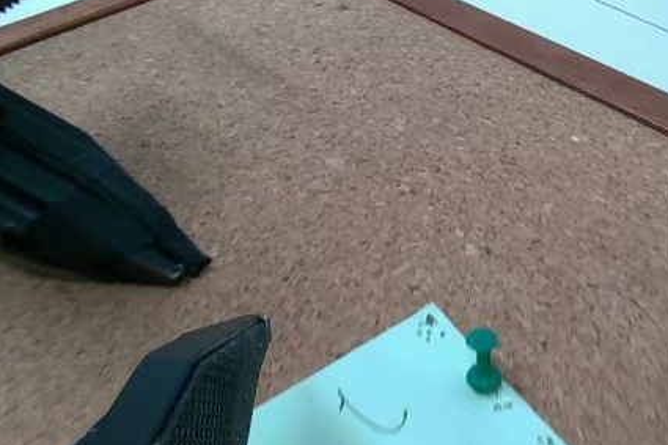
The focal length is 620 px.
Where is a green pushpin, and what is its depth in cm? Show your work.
Position in the image: (484, 360)
Edges: (482, 327), (485, 393)
Size in the image = √((485 − 482)² + (393 − 327)²) = 66 px
Real size ≈ 1.4 cm
Depth = focal length × real size / size in the image = 620 × 1.4 / 66 = 13.2 cm
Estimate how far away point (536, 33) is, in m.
0.229
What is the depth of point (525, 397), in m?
0.133
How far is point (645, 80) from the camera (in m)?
0.228
